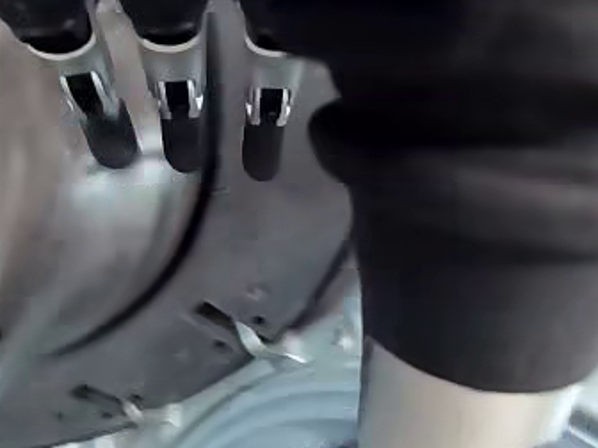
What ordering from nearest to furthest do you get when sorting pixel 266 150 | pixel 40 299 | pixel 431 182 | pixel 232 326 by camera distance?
pixel 431 182 → pixel 266 150 → pixel 40 299 → pixel 232 326

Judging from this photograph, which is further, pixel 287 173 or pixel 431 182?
pixel 287 173

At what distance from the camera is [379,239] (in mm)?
62

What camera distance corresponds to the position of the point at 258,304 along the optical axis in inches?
9.76

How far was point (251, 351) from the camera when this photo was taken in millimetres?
306

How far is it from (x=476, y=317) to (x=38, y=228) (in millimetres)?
171

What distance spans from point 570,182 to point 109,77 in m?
0.114

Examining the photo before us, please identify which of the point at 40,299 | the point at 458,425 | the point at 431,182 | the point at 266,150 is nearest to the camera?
the point at 431,182

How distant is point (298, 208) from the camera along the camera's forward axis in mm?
212

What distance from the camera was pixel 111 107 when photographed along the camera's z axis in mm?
143

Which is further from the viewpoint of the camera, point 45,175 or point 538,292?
point 45,175

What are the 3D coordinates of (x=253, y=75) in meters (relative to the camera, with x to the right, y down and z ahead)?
(-0.010, -0.032, 0.122)

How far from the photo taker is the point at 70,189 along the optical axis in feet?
0.620

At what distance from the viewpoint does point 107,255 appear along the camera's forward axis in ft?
0.644

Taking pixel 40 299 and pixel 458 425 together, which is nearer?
pixel 458 425

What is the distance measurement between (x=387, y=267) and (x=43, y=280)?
0.171m

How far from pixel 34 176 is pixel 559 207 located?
178mm

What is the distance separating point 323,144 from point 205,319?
0.666 ft

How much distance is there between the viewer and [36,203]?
18.6cm

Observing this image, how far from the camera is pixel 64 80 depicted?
0.427 feet

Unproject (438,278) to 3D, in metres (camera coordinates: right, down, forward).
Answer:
(0.015, 0.006, 0.062)

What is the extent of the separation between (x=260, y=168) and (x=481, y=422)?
0.102 metres

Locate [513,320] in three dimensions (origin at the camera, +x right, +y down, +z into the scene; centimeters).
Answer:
(2.4, 1.1, 6.2)
